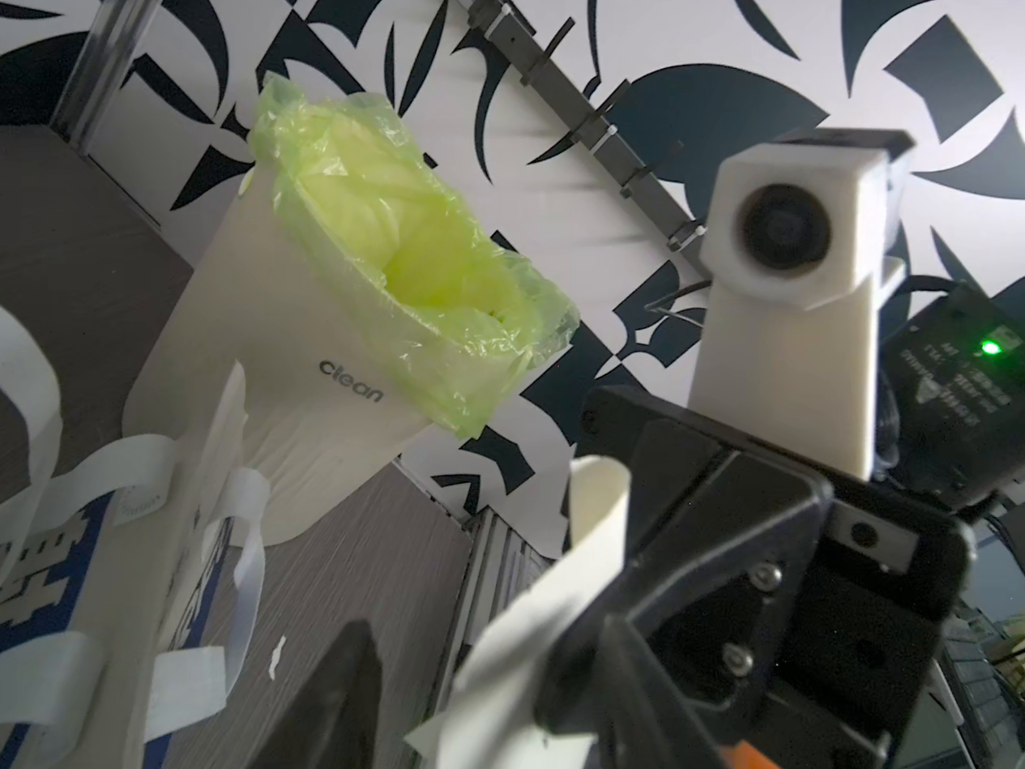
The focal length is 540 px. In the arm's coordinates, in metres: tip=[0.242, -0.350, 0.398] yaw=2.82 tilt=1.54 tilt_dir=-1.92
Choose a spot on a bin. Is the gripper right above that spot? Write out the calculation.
Bin: pixel (290, 414)
Spot straight below the gripper: (477, 650)
Gap right in the image ≈ -0.008 m
Gap up in the image ≈ 0.261 m
Image right, in the arm's axes = (cos(yaw), sin(yaw)) = (cos(2.82), sin(2.82)) = (-0.949, 0.316)
Image up, in the arm's axes = (-sin(yaw), cos(yaw)) = (-0.316, -0.949)
Move = gap right × image right + gap up × image up = -0.008 × (-0.949, 0.316) + 0.261 × (-0.316, -0.949) = (-0.075, -0.250) m
Target = tip + move = (0.242, -0.350) + (-0.075, -0.250) = (0.167, -0.600) m
Distance to move = √((-0.075)² + (-0.250)²) = 0.261 m
Lined up (within 0.02 m)? 0.261 ≥ 0.02, so no
